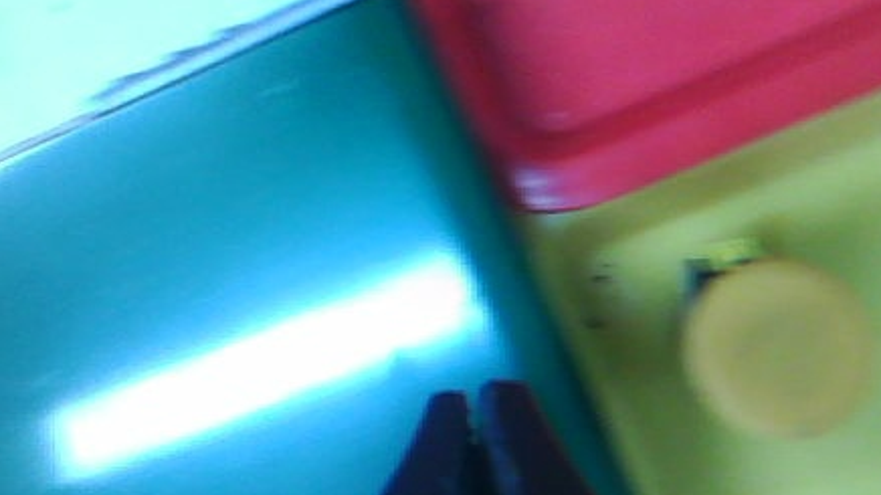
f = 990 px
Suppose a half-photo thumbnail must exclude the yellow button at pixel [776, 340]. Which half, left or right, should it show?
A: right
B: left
B: left

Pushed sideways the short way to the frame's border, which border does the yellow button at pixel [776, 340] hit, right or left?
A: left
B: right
B: right

